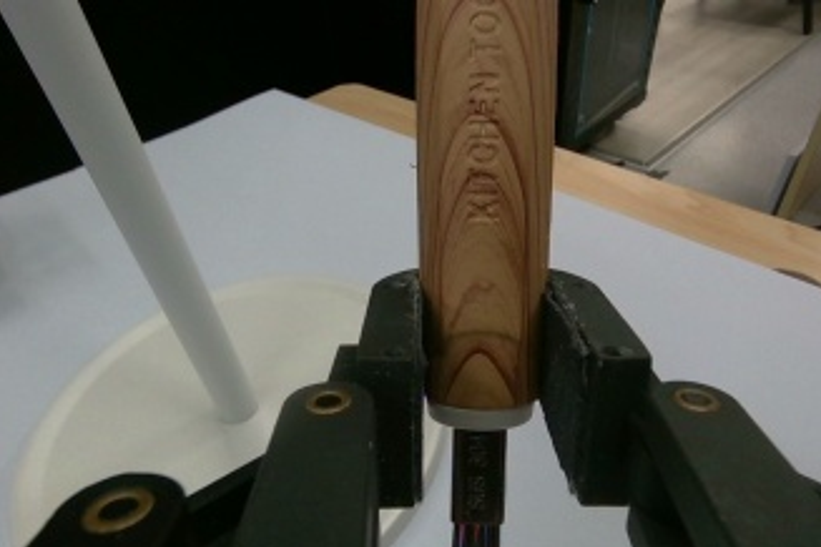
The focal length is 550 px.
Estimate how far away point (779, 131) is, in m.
1.849
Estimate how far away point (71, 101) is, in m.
0.161
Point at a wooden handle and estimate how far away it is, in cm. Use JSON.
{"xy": [483, 38], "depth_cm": 8.8}
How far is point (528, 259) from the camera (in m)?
0.095
